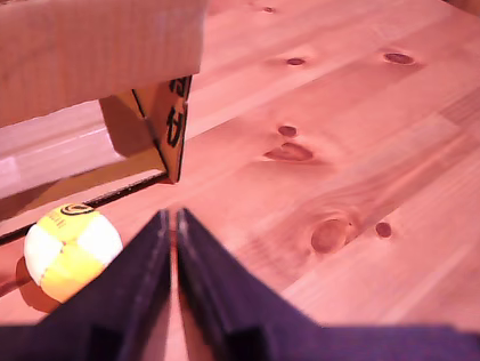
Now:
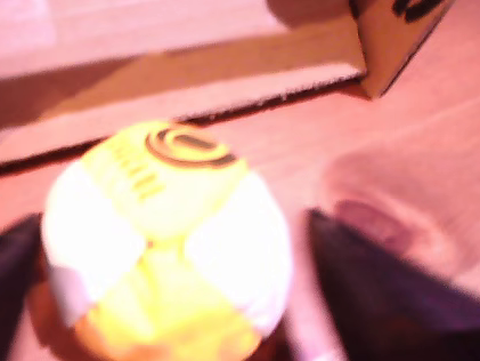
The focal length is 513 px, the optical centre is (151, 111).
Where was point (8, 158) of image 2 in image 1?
[5, 232]
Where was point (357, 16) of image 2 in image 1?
[158, 147]
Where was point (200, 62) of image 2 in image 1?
[87, 178]
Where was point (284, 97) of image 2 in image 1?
[129, 188]
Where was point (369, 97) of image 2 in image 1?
[172, 183]
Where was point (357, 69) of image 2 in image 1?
[161, 170]
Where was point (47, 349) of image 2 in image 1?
[31, 307]
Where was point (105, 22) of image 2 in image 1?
[42, 167]
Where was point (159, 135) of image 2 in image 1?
[66, 207]
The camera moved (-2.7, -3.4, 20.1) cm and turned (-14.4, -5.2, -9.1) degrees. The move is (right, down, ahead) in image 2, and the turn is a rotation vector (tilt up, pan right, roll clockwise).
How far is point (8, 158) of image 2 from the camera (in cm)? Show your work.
Same point in image 1: (5, 232)
Lens distortion: small
Without the rotation = (5, 232) rotated by (14.4, 5.2, 9.1) degrees = (50, 80)
Parallax in y = 80 - 158 = -78 px
Pixels from centre = 80 - 111 = -31 px
Depth = (focal length * move down - pixels from centre * move ahead) / parallax = (513 * (-3.4) - (-31) * 20.1) / (-78) = (-1744.2 - (-623.1)) / (-78) = -1121.1 / (-78) = 14.4 cm
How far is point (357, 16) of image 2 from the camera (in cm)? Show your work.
Same point in image 1: (158, 147)
Lens distortion: small
Without the rotation = (158, 147) rotated by (14.4, 5.2, 9.1) degrees = (210, 22)
Parallax in x = 210 - 357 = -147 px
Pixels from centre = 210 - 151 = 59 px
Depth = (focal length * move right - pixels from centre * move ahead) / parallax = (513 * (-2.7) - 59 * 20.1) / (-147) = (-1385.1 - 1185.9) / (-147) = -2571 / (-147) = 17.5 cm
